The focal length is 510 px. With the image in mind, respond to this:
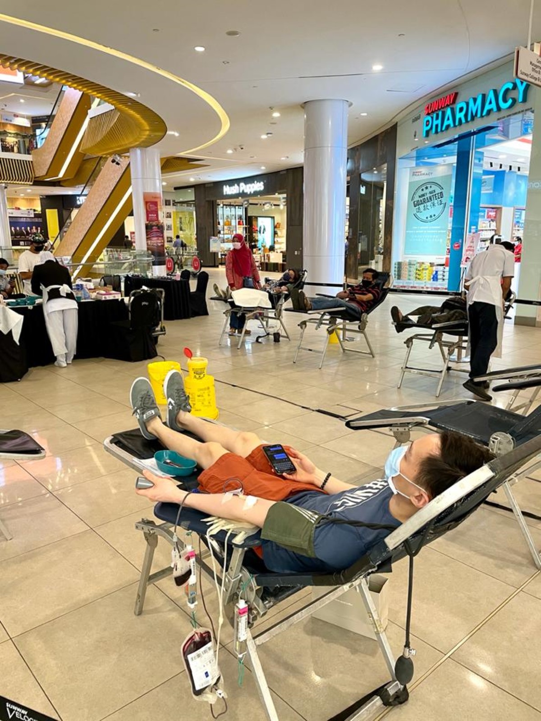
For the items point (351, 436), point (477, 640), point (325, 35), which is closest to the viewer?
point (477, 640)

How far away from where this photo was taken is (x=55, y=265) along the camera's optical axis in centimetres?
595

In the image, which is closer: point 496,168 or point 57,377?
point 57,377

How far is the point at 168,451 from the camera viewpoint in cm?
220

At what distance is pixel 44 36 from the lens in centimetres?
680

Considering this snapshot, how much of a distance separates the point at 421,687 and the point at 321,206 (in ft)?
30.7

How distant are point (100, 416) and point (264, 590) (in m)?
3.13

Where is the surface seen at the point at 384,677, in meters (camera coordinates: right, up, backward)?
(0.39, -1.09, -1.76)

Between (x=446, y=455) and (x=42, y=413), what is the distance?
12.9ft

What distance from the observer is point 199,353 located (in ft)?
22.4

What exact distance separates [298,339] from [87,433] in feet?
14.3

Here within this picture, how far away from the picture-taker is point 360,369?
5.92 metres

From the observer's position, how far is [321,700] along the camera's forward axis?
5.49 ft

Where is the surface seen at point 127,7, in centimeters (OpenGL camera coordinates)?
(-168, 413, -600)

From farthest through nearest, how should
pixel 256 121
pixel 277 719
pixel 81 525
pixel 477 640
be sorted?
1. pixel 256 121
2. pixel 81 525
3. pixel 477 640
4. pixel 277 719

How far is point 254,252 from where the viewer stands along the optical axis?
2506 centimetres

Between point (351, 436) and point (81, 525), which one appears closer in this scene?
point (81, 525)

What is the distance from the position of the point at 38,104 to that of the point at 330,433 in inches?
724

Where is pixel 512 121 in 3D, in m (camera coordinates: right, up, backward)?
(4.52, 4.46, -9.58)

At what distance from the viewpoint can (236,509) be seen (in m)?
1.55

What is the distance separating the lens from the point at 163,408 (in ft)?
14.9

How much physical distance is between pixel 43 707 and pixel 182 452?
1011mm
